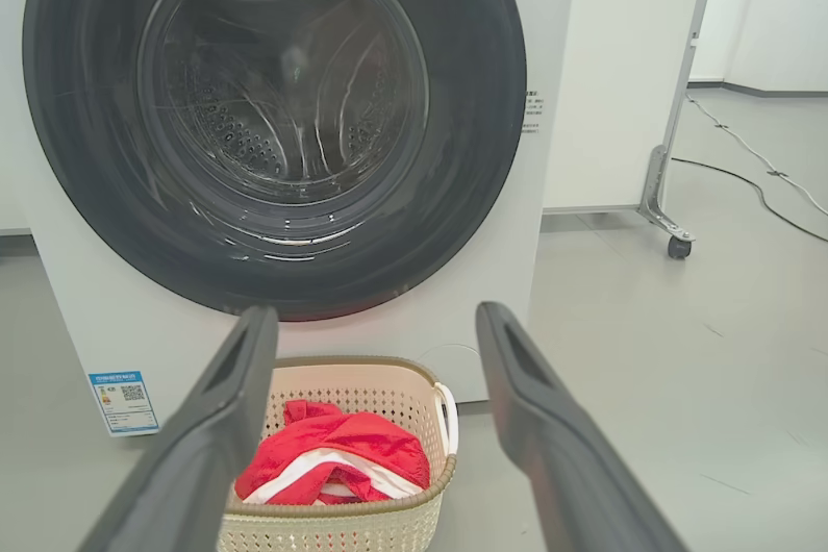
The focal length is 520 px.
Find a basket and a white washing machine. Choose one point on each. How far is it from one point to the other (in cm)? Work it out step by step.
Basket: pixel (369, 537), depth: about 45.4 cm
White washing machine: pixel (267, 32), depth: about 49.1 cm
Difference across the image: about 47.1 cm
Depth difference = 49.1 - 45.4 = 3.7 cm
Distance = sqrt(difference across the image^2 + depth difference^2) = sqrt(47.1^2 + 3.7^2) = 47.2 cm
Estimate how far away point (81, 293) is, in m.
0.569
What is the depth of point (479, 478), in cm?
62.0
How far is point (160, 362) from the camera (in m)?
0.615
